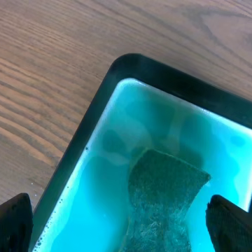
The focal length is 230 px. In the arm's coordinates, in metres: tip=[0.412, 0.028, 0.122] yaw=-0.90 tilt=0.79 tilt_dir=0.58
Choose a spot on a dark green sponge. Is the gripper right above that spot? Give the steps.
Dark green sponge: at (164, 203)
Spot straight below the gripper: (105, 205)
Offset right in the image: about 0.048 m
Offset up in the image: about 0.003 m
Image right, in the arm's axes = (cos(yaw), sin(yaw)) = (cos(-0.90), sin(-0.90)) = (0.622, -0.783)
Image up, in the arm's axes = (-sin(yaw), cos(yaw)) = (0.783, 0.622)
Move = offset right * image right + offset up * image up = 0.048 * (0.622, -0.783) + 0.003 * (0.783, 0.622) = (0.032, -0.036) m
New position = tip + move = (0.412, 0.028) + (0.032, -0.036) = (0.444, -0.008) m
Length of the move = sqrt(0.032^2 + (-0.036)^2) = 0.048 m
Lined up (within 0.02 m)? 0.048 >= 0.02, so no
